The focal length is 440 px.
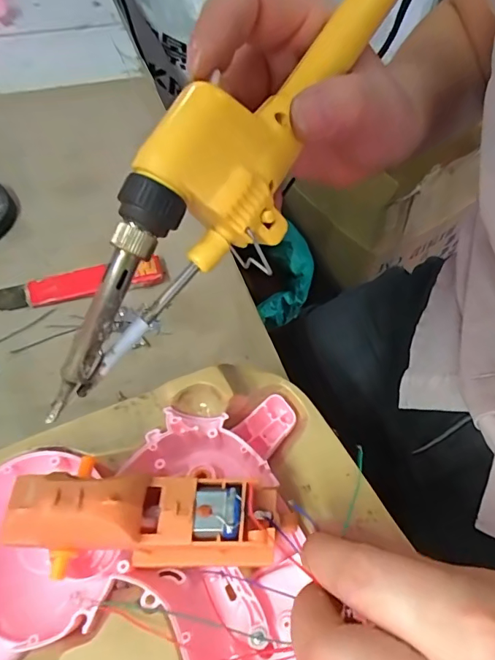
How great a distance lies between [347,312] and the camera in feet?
1.256

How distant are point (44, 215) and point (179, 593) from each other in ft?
0.951

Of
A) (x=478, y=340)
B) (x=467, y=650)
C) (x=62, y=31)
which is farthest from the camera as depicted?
(x=62, y=31)

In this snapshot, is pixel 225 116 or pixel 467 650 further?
pixel 225 116

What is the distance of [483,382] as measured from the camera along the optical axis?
220 mm

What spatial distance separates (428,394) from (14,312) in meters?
0.274

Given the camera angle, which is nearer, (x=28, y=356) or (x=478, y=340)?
(x=478, y=340)

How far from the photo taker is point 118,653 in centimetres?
16.7

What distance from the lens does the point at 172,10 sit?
64.7 centimetres

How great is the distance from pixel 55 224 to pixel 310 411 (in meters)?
0.242

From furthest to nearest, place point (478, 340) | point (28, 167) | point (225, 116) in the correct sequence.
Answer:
point (28, 167)
point (478, 340)
point (225, 116)

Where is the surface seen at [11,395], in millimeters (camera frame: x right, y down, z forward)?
(-132, 40, 280)

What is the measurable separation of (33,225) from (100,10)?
31.0cm

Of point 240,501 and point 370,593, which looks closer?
point 370,593

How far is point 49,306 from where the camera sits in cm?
31.1

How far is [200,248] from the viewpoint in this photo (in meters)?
0.160

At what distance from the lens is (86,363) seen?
0.487 feet

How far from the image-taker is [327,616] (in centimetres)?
12.1

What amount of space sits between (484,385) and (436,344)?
0.078 m

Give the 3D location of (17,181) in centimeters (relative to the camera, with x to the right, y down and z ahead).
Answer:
(-17.1, -11.2, 38.2)

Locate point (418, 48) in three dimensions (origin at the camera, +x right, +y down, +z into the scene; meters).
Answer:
(0.103, -0.165, 0.257)

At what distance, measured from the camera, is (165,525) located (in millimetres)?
156

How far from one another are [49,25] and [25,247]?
315 millimetres
